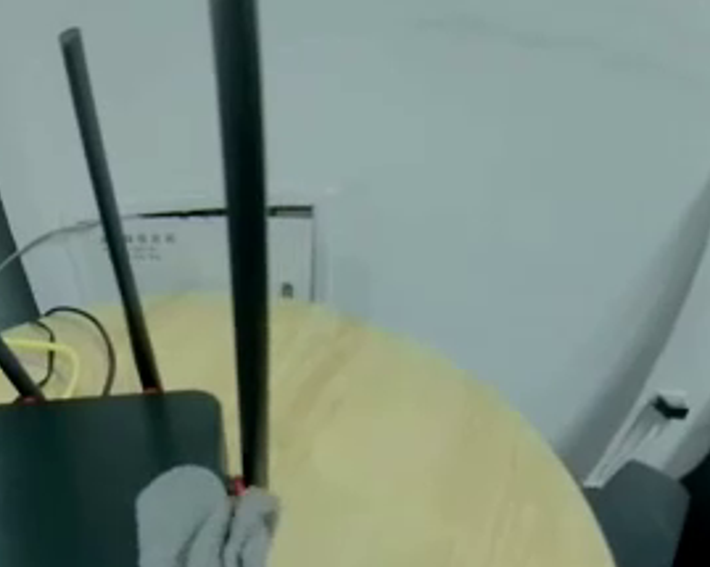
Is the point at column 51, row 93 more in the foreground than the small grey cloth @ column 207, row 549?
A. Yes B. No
B
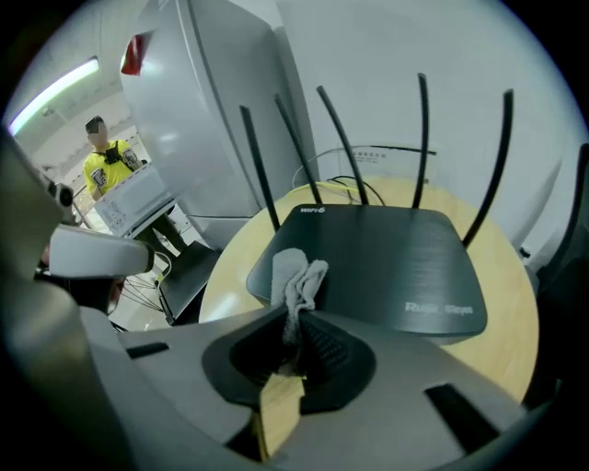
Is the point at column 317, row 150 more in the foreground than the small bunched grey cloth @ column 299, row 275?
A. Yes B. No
B
